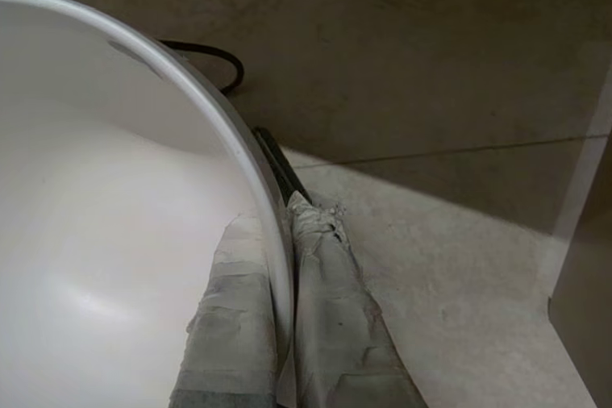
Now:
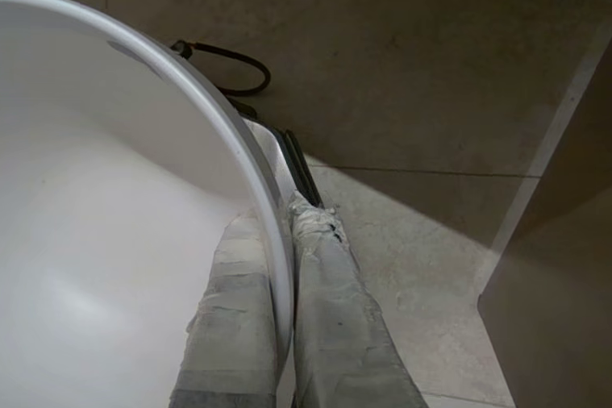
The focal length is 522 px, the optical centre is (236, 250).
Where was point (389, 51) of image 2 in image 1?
[385, 11]
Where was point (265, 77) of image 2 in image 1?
[238, 71]
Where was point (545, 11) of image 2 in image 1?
out of view
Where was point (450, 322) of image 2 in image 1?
[513, 334]
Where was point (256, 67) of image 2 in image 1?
[228, 60]
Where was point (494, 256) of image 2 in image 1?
[560, 244]
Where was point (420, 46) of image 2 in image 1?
out of view
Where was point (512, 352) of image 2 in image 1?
out of view
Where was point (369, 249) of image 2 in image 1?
[397, 257]
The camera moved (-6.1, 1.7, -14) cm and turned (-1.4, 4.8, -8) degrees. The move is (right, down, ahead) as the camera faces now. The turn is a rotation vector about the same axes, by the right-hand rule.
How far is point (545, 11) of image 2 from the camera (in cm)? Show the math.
Same point in image 1: out of view, so can't triangulate
Depth by eye ≈ 68.0 cm
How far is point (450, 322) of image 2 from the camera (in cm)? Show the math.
Same point in image 1: (513, 334)
Lens distortion: small
Without the rotation = (513, 334) rotated by (1.4, -4.8, 8) degrees = (446, 351)
Shift in y = 351 − 322 = 29 px
Pixels from centre = 351 − 250 = 101 px
Depth = (focal length × move down − pixels from centre × move ahead) ÷ shift = (522 × 1.7 − 101 × (-14)) ÷ 29 = (887.4 − (-1414)) ÷ 29 = 2301.4 ÷ 29 = 79.4 cm
